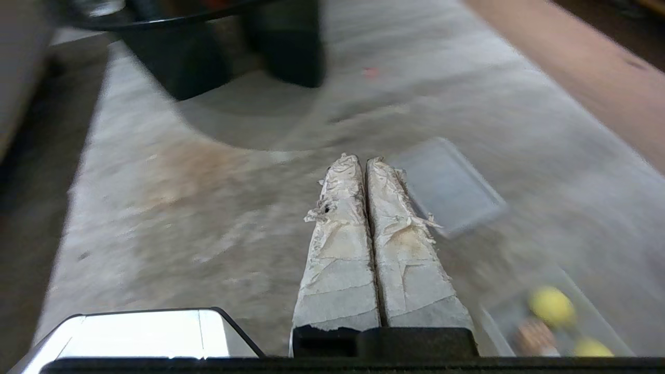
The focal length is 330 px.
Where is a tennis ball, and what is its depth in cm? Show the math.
Position in the image: (550, 304)
Edges: (542, 319), (565, 296)
Span in pixels = √((565 − 542)² + (319 − 296)²) = 33 px
True span ≈ 6.2 cm
Depth = focal length × true span / span in pixels = 330 × 6.2 / 33 = 62.0 cm
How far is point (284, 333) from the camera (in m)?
0.70
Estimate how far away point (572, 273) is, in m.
0.70
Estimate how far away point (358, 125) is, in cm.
104.6
